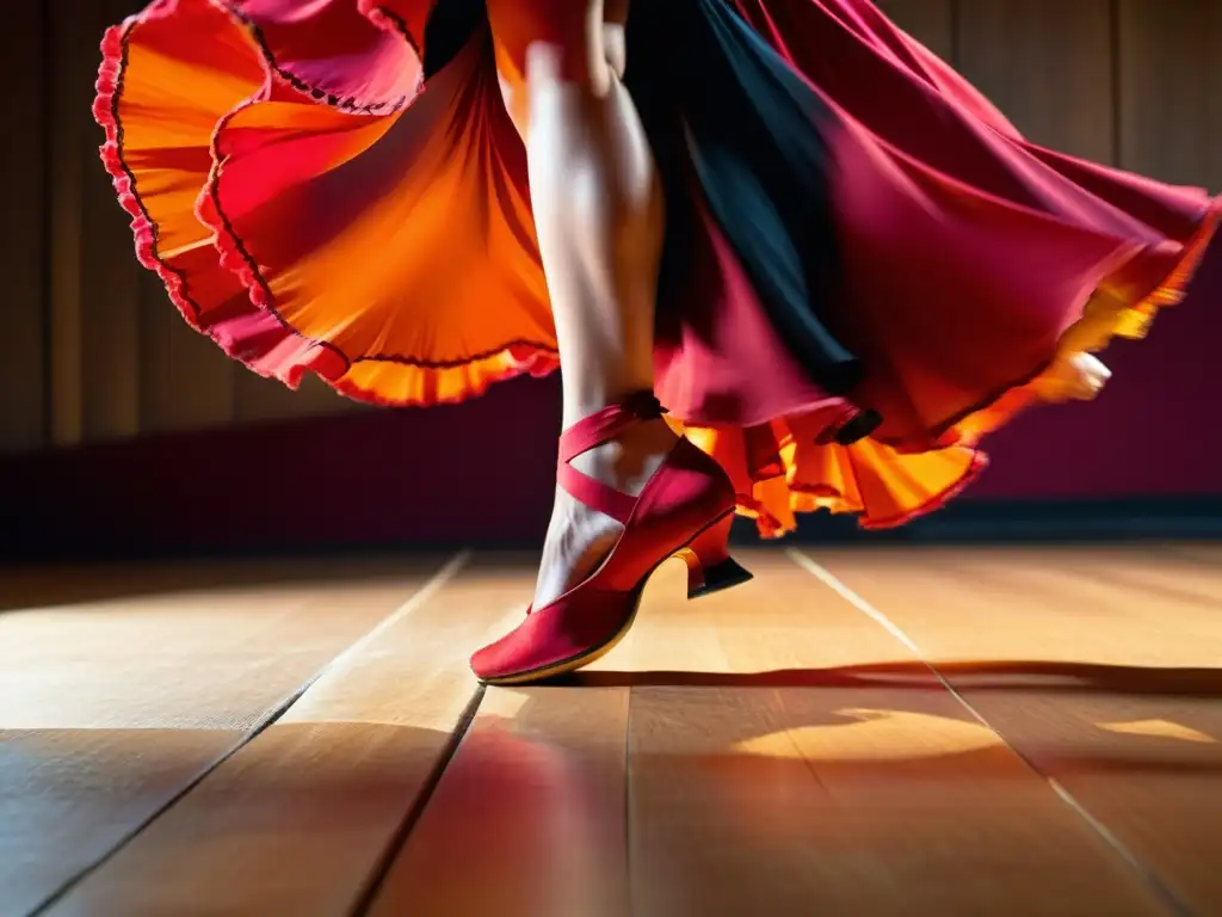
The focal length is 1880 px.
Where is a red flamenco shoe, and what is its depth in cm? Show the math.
Pixel: (637, 554)
Opposite edges: (519, 683), (698, 449)
Size in the image = √((698 − 519)² + (683 − 449)²) = 295 px
Actual size ≈ 20.8 cm
Distance from the camera = focal length × actual size / size in the image = 1880 × 20.8 / 295 = 132.6 cm
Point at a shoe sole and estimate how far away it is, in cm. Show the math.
Pixel: (584, 659)
Opposite edges: (481, 683), (730, 559)
Size in the image = √((730 − 481)² + (683 − 559)²) = 278 px
Actual size ≈ 20.6 cm
Distance from the camera = focal length × actual size / size in the image = 1880 × 20.6 / 278 = 139.3 cm
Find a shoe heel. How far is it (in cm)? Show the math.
Pixel: (713, 561)
Opposite edges: (708, 595), (718, 521)
Size in the image = √((718 − 708)² + (595 − 521)²) = 75 px
Actual size ≈ 5.5 cm
Distance from the camera = focal length × actual size / size in the image = 1880 × 5.5 / 75 = 137.9 cm
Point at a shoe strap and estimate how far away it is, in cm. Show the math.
Pixel: (597, 438)
Opposite edges: (582, 503), (629, 395)
Size in the image = √((629 − 582)² + (503 − 395)²) = 118 px
Actual size ≈ 8.3 cm
Distance from the camera = focal length × actual size / size in the image = 1880 × 8.3 / 118 = 132.2 cm
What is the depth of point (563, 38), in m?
1.33
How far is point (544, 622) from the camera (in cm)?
132.5
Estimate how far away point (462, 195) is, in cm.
163.7
